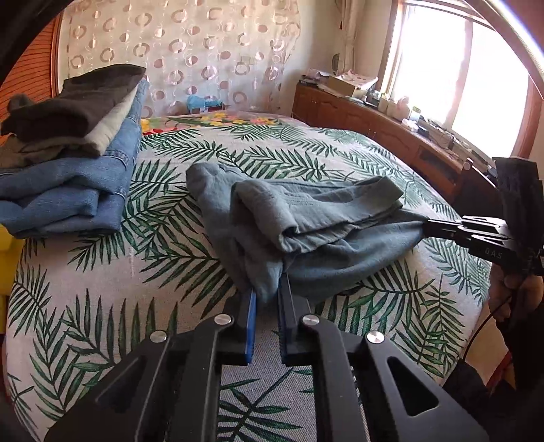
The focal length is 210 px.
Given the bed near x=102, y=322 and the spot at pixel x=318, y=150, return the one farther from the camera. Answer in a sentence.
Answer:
Of the bed near x=102, y=322 and the spot at pixel x=318, y=150, the one with the larger depth is the spot at pixel x=318, y=150.
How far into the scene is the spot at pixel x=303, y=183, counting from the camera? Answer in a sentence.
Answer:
Seen from the camera, the spot at pixel x=303, y=183 lies at a depth of 0.218m.
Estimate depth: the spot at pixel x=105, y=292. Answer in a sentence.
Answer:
From the viewpoint of this photo, the spot at pixel x=105, y=292 is 0.116m away.
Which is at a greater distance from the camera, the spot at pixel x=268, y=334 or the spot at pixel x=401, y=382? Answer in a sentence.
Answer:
Between the spot at pixel x=268, y=334 and the spot at pixel x=401, y=382, the object deeper in the scene is the spot at pixel x=268, y=334.
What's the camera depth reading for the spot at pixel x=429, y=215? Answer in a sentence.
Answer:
From the viewpoint of this photo, the spot at pixel x=429, y=215 is 0.259m away.
